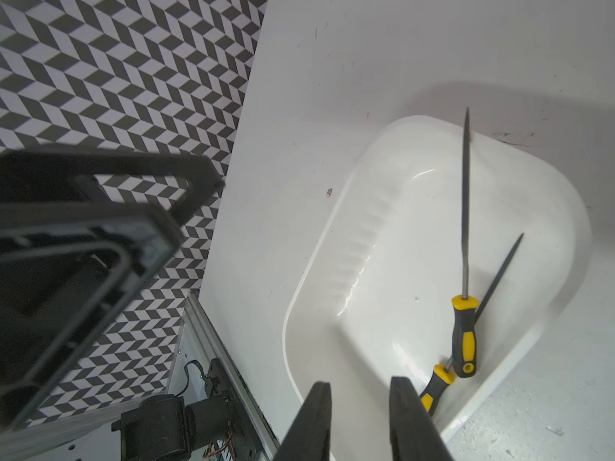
1. Could you figure out which of the spot at [227, 247] and the spot at [103, 359] is farther away?
The spot at [103, 359].
2. Report the depth value at the spot at [456, 80]. Roughly is fine. Say it as you would aloud.
Nine inches.
3. Nearer to camera: the spot at [237, 58], or the spot at [572, 129]?
The spot at [572, 129].
